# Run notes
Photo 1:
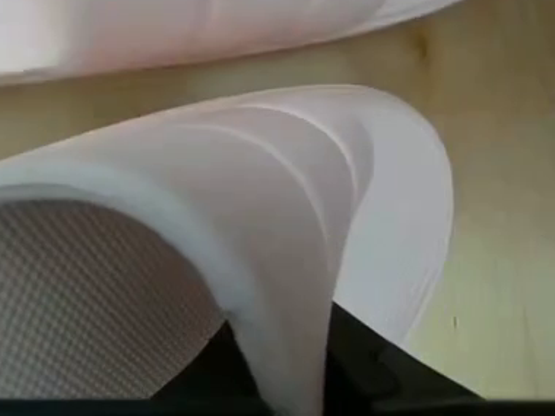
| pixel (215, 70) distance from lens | 147 mm |
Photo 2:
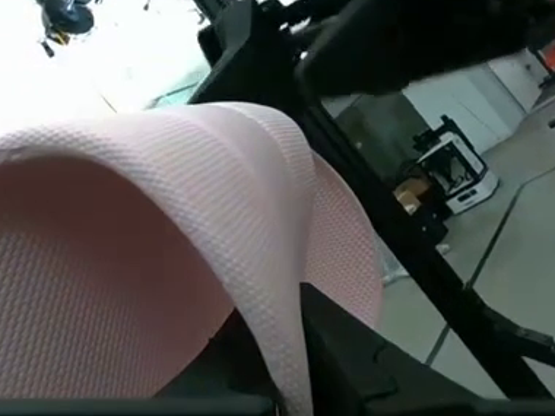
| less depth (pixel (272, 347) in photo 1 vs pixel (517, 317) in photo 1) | Pixel (272, 347) in photo 1 |
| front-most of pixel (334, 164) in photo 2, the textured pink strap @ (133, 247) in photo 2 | The textured pink strap @ (133, 247) in photo 2 |
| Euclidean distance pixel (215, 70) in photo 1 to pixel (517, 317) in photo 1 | 142 mm |
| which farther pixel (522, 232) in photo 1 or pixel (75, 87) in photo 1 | Pixel (522, 232) in photo 1 |
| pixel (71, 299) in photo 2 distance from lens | 110 mm |
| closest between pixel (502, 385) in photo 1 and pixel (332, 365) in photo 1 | Pixel (332, 365) in photo 1 |
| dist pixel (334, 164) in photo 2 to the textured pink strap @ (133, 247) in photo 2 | 480 mm |
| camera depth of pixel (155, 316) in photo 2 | 124 mm |
